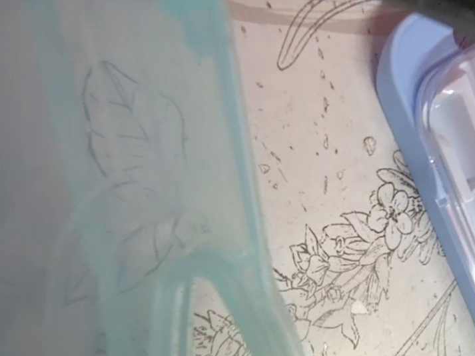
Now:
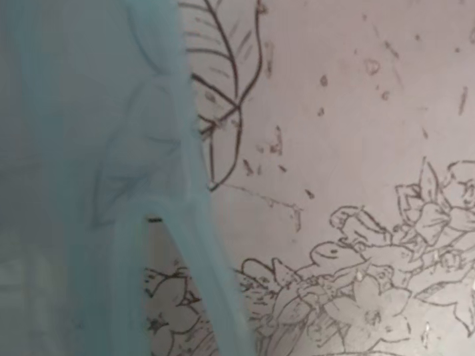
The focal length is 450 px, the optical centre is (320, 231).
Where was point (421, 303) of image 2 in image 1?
[318, 328]
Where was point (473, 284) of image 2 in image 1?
[351, 309]
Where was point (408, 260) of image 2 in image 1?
[305, 298]
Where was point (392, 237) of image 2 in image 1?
[291, 282]
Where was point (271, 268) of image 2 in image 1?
[207, 318]
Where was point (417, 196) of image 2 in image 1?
[305, 251]
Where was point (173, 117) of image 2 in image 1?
[124, 214]
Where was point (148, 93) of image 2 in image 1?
[104, 198]
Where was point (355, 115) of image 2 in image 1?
[256, 200]
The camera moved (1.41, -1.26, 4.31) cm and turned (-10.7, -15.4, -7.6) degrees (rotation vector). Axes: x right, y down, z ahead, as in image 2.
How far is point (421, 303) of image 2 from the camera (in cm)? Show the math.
Match in image 1: (318, 328)
Lens distortion: small, but non-square pixels can throw off triangulation
Depth by eye: about 11.9 cm
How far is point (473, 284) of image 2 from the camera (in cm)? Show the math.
Match in image 1: (351, 309)
Lens distortion: small, but non-square pixels can throw off triangulation
Depth by eye: about 12.0 cm
